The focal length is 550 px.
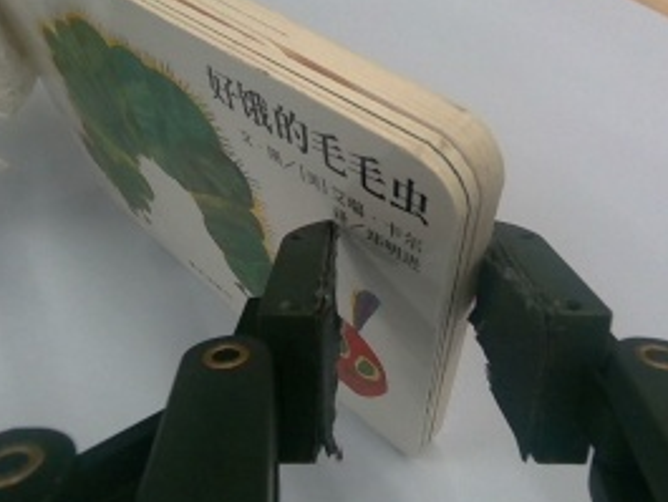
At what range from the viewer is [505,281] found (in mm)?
82

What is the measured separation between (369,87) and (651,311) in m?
0.169

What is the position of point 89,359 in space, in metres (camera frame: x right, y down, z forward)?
(-0.088, 0.039, 0.204)

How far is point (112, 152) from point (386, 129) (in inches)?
5.85

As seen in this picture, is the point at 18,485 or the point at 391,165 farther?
the point at 391,165

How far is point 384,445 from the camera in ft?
0.578

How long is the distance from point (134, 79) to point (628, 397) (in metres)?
0.116

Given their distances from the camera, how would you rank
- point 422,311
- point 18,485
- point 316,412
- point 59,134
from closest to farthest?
point 18,485
point 316,412
point 422,311
point 59,134

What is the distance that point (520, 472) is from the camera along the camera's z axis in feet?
0.550

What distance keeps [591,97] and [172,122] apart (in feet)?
0.744

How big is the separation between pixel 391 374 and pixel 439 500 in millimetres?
58

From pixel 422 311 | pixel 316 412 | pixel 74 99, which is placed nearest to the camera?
pixel 316 412

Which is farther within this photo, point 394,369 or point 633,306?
point 633,306

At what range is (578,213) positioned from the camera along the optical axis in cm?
22.6

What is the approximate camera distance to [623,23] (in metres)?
0.309

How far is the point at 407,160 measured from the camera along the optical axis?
7.4 centimetres

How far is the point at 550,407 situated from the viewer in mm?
74

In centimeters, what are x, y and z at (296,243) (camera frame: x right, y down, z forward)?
(-0.6, -0.1, 9.0)

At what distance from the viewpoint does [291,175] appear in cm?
9.7

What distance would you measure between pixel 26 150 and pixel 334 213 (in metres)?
0.242

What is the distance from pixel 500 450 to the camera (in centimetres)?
17.2

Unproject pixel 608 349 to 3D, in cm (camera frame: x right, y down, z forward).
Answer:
(3.6, 1.3, 7.0)

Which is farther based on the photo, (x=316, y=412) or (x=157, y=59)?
(x=157, y=59)
